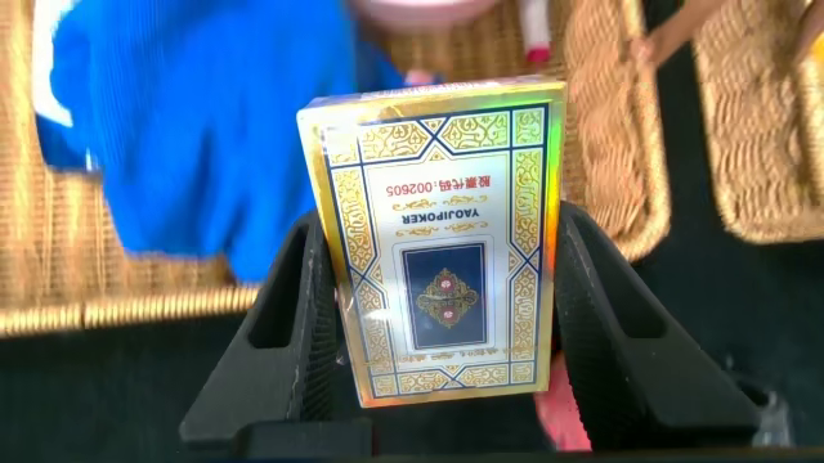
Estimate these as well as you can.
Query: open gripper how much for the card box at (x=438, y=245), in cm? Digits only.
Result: 5.5
